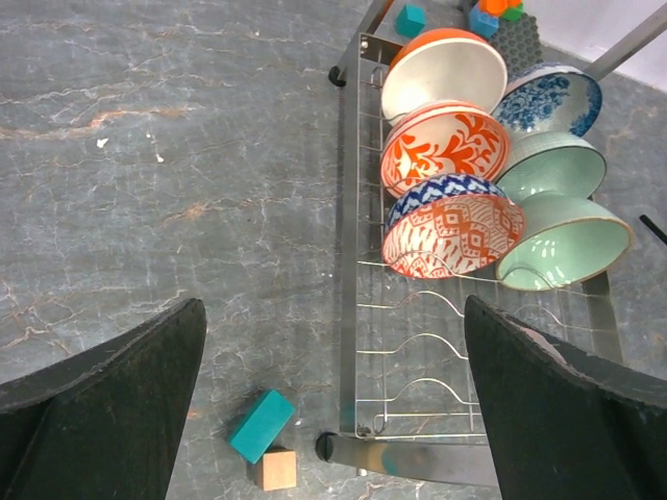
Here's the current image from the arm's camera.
Operator: I need to line up with the blue-patterned bowl located at <455, 223>. How far sideways?
Robot: Right by 0.112 m
Operator: The gripper needs to line up with the pale green bowl located at <575, 240>; what side-to-side move does that take?
Robot: Right by 0.226 m
